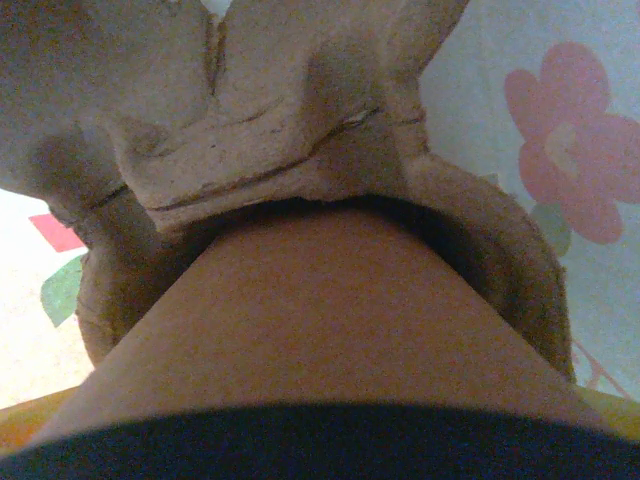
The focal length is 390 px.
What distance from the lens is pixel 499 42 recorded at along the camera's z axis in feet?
0.309

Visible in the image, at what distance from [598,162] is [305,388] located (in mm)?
109

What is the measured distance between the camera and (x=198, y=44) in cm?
7.4

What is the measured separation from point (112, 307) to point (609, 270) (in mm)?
142

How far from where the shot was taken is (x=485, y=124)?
0.103 meters

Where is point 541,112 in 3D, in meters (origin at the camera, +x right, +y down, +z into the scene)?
(0.059, -0.033, 0.101)

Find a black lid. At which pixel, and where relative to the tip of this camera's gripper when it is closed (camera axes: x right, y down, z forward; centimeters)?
(320, 449), offset (-0.1, -1.6, -5.6)

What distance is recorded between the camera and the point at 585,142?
0.340ft

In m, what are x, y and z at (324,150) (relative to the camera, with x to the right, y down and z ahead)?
(0.002, -0.018, 0.077)

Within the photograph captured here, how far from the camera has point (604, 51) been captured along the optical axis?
9.3cm

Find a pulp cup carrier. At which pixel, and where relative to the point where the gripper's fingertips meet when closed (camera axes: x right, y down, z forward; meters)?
(250, 130), offset (-0.013, -0.055, -0.022)

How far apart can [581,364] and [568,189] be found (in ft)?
0.231

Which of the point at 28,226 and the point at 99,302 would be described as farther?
the point at 28,226

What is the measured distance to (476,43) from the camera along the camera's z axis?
0.095 metres

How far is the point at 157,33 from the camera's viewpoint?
0.074 m

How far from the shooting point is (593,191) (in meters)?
0.110

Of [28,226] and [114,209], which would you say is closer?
[114,209]

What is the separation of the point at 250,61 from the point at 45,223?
0.099m

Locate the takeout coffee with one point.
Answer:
(320, 330)

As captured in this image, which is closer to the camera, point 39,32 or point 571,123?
point 39,32
